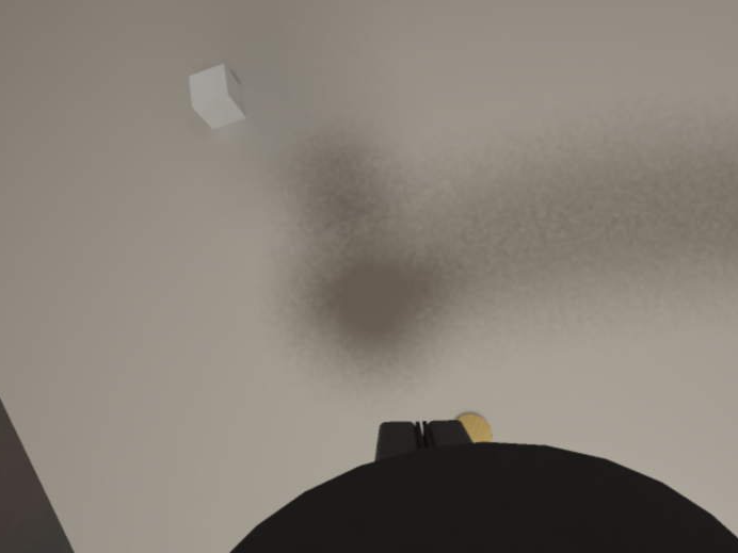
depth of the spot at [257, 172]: 15 in
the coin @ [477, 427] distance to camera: 12 in
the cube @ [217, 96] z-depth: 15 in
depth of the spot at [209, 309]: 14 in
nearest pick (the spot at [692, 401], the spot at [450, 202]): The spot at [692, 401]
